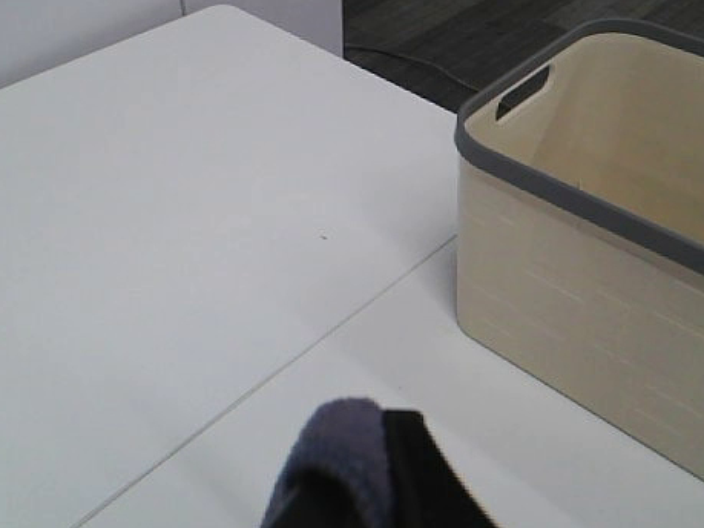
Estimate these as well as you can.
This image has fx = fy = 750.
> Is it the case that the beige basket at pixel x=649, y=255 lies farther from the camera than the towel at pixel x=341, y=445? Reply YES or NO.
YES.
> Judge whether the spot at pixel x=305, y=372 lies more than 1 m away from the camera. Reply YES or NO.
NO.
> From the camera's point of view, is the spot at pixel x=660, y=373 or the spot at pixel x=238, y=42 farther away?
The spot at pixel x=238, y=42.
